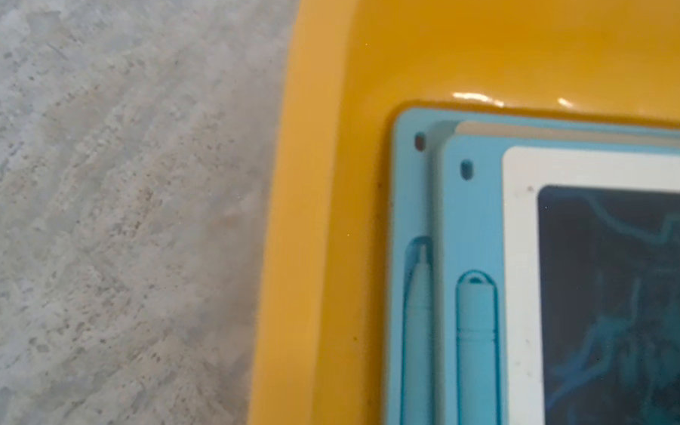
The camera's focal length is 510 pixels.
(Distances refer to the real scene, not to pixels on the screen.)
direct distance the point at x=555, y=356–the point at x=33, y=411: 12.9 centimeters
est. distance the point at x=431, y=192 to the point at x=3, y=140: 11.6 centimeters
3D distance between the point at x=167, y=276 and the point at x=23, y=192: 4.5 centimeters
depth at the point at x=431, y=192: 13.7 centimeters
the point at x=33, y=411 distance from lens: 11.8 centimeters
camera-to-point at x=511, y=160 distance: 13.5 centimeters
